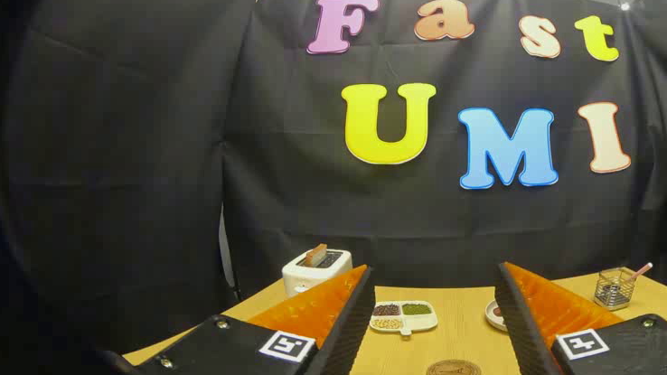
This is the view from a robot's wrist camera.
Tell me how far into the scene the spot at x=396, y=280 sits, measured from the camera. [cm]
The depth is 84.5cm.

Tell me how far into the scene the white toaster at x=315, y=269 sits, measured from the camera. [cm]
The depth is 57.0cm.

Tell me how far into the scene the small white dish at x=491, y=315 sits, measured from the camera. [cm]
The depth is 51.2cm.

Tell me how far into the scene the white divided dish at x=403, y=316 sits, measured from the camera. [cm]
The depth is 58.2cm.

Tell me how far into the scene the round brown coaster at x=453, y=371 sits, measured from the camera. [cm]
The depth is 36.9cm.

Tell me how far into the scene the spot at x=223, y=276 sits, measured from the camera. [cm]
The depth is 100.8cm.

